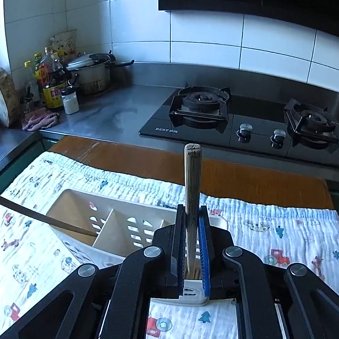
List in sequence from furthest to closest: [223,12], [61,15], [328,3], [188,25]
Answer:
[61,15]
[188,25]
[223,12]
[328,3]

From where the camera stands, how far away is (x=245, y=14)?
2.183ft

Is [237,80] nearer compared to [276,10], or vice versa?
[276,10]

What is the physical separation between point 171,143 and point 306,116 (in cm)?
48.8

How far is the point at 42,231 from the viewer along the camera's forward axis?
35.3 centimetres

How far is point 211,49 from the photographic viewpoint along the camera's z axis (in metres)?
0.824

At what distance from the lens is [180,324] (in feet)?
0.755

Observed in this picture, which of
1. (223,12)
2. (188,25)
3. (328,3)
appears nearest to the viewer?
(328,3)

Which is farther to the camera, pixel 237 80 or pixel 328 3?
pixel 237 80

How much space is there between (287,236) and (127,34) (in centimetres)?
106.6

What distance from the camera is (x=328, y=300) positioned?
0.044 m

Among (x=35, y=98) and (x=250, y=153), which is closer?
(x=250, y=153)

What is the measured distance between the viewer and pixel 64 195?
238mm

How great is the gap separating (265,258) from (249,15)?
889 millimetres

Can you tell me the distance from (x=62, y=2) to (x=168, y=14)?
671 mm

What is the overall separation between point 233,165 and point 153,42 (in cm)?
75.4

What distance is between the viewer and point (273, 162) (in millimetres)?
524

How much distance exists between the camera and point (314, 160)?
0.515 m

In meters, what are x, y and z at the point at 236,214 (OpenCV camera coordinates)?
(0.124, 0.086, 0.374)

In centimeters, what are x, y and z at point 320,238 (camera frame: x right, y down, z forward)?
(27.9, 13.5, 30.7)

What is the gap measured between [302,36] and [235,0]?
0.328 m

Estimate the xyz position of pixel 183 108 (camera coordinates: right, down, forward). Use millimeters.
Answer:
(48, -217, 727)

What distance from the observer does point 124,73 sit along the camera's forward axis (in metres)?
0.999
